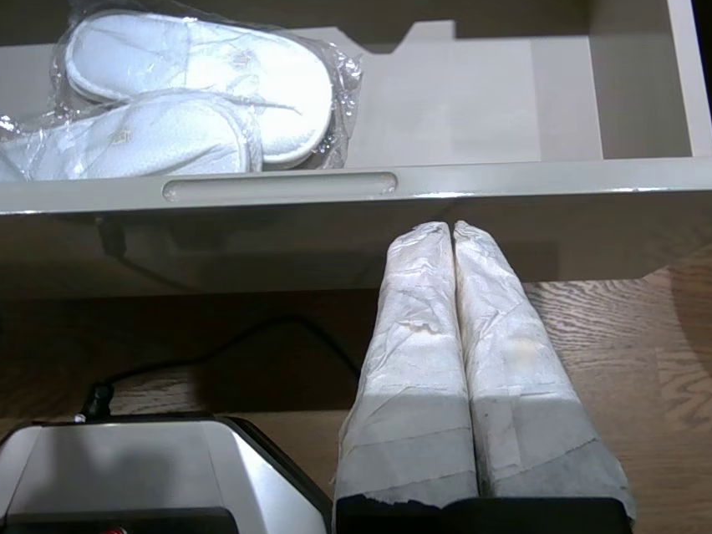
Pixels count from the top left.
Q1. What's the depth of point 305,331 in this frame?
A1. 86.8 cm.

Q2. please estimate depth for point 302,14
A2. 54.2 cm.

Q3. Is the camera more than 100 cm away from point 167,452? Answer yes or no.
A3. No.

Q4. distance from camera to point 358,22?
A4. 53.8 cm.

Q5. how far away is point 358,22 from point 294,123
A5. 13.6 cm.

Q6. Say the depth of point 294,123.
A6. 49.0 cm.

